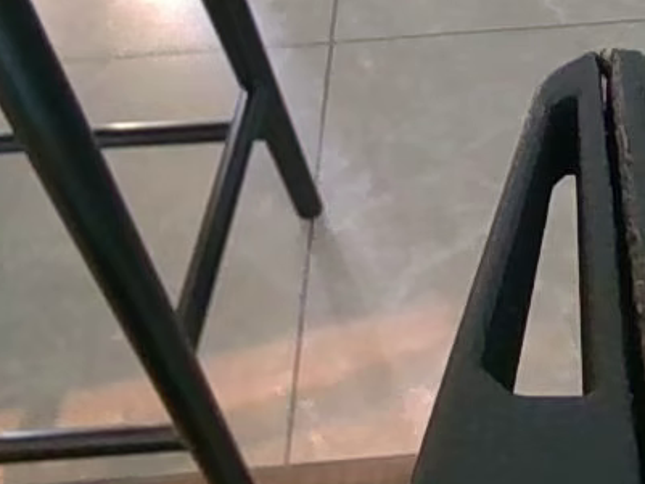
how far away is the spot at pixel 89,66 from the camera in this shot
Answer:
Approximately 132.2 cm
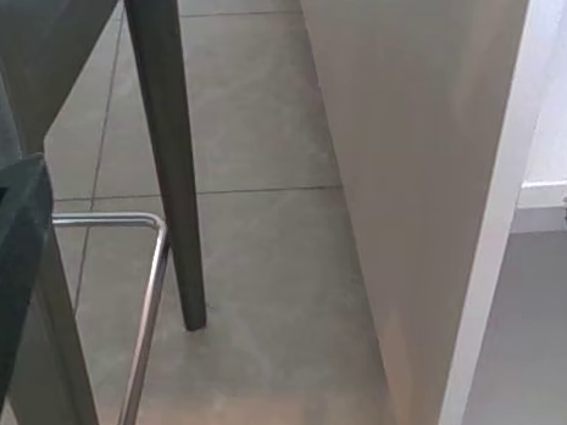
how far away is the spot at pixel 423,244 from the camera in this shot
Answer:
Approximately 60.4 cm
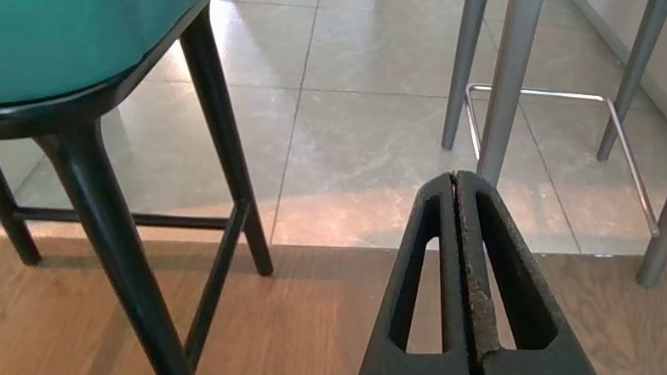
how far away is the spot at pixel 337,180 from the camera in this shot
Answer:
Approximately 118.8 cm
